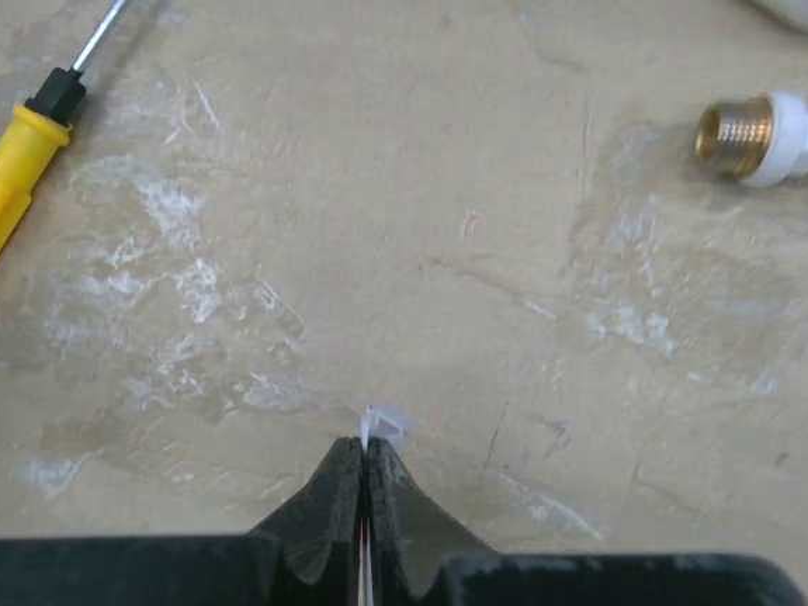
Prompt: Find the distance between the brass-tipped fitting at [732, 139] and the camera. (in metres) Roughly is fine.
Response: 0.18 metres

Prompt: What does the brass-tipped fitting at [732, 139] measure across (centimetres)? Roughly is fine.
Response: 2 centimetres

